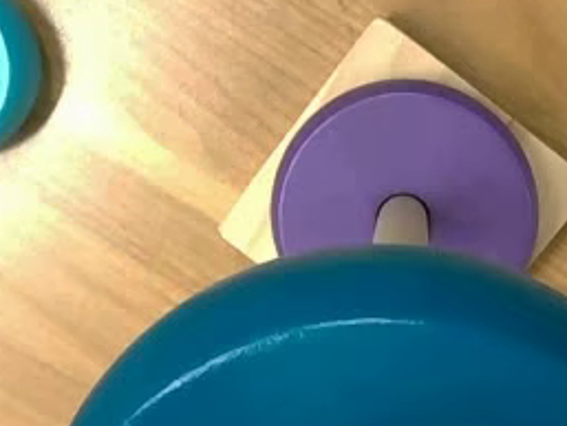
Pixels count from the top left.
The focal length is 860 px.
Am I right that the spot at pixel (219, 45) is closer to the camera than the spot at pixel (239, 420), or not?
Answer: nope
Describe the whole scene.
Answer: A purple ring sits around a peg on a square, light-coloured base, which rests on a wood-grain surface. A big, glossy blue rounded object fills much of the foreground and hides part of the ring. Part of a teal object shows at the upper left, near a bright patch of reflected light.
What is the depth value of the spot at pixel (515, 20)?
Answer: 264 mm
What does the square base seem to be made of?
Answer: It seems to be made of pale, unpainted wood.
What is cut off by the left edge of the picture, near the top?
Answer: A rounded teal object
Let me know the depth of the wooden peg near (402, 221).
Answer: 224 mm
